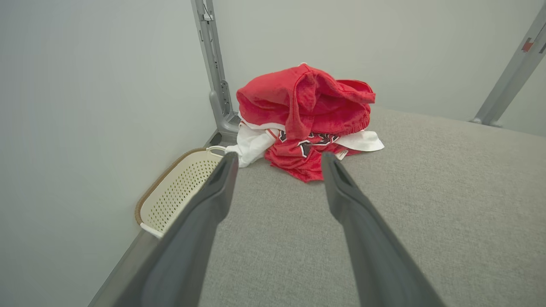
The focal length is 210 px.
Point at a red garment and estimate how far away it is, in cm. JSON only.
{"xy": [294, 97], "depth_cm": 25.9}
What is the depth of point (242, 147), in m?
0.367
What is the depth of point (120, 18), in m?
0.427
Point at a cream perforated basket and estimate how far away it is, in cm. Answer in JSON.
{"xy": [165, 198], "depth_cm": 61.7}
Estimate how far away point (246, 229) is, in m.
0.280
